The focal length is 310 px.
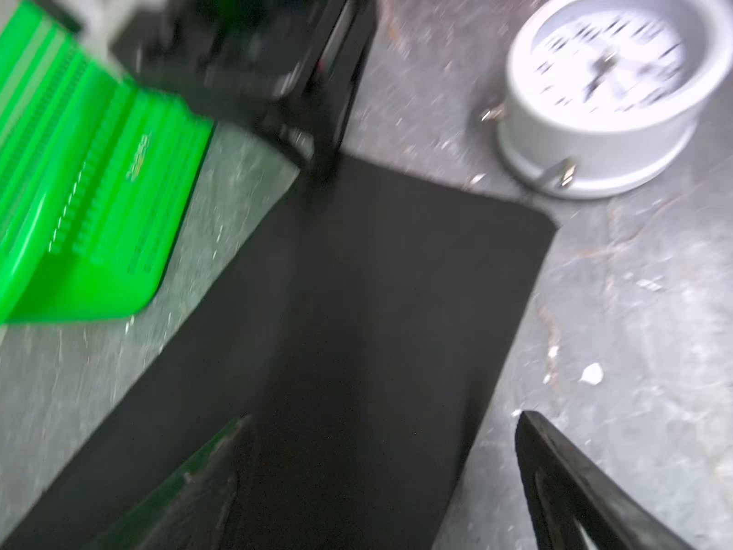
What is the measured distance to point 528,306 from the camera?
0.151 metres

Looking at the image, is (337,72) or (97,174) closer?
(337,72)

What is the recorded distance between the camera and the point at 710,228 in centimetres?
12.7

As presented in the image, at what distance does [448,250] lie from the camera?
0.579 feet

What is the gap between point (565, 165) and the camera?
0.431 feet

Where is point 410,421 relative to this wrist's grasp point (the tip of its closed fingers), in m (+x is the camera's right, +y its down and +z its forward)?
(0.017, 0.024, 0.063)

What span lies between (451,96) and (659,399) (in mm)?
194

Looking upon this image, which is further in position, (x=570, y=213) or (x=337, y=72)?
(x=570, y=213)

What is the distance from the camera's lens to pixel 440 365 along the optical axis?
16.2 cm

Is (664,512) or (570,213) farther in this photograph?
(570,213)

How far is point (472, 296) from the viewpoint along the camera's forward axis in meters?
0.164

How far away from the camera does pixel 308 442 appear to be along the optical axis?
181mm

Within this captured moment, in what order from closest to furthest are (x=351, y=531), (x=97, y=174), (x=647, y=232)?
(x=647, y=232)
(x=351, y=531)
(x=97, y=174)

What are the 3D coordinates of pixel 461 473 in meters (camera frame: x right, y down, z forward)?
(0.045, 0.087, 0.145)

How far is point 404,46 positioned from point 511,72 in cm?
13.3

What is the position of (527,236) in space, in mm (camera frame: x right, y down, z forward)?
(87, -20, 160)

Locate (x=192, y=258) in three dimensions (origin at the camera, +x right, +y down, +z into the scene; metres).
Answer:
(-0.147, -0.014, 0.272)

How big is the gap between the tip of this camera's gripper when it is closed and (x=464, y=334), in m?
0.081

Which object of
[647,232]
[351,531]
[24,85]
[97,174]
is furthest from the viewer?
[97,174]

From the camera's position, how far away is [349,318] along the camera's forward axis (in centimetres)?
19.1

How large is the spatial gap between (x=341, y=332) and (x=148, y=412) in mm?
165

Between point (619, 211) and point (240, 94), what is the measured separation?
6.86 inches

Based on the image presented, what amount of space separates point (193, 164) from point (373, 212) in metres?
0.196

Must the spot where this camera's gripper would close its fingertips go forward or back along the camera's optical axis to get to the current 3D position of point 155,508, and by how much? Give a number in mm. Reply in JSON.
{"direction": "back", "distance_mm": 31}

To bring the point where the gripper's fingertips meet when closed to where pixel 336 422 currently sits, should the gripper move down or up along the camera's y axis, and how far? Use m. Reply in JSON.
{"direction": "down", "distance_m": 0.030}

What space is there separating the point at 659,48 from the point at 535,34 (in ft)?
0.168

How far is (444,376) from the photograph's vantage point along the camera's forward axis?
15.9 centimetres
